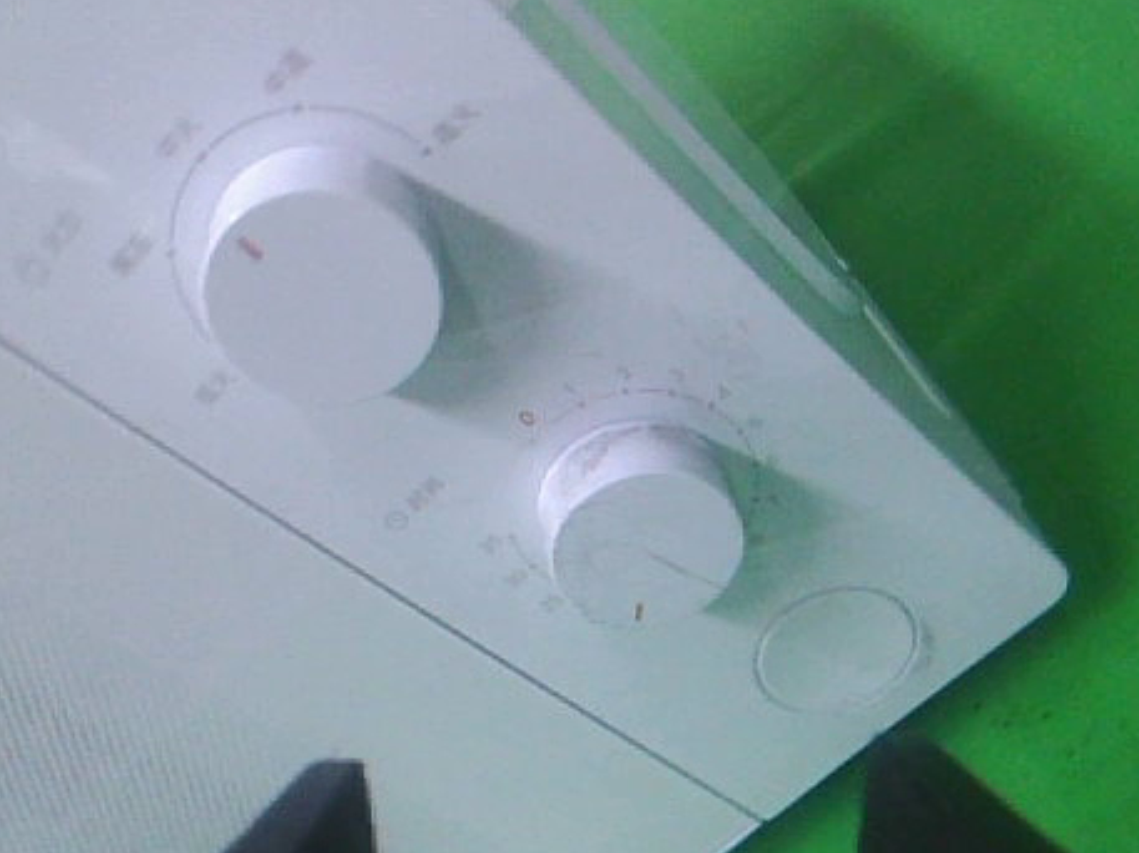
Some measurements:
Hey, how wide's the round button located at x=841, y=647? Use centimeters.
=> 3 cm
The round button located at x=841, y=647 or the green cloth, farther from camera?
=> the green cloth
